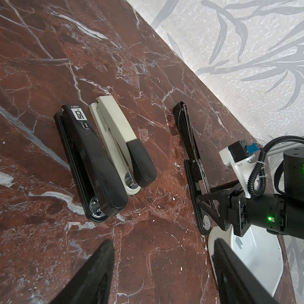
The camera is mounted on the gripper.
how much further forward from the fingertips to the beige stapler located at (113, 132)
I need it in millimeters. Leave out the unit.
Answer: 154
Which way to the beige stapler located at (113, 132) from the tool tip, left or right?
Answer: left
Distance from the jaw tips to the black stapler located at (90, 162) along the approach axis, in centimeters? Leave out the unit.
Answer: 11.4
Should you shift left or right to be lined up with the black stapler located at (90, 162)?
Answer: left
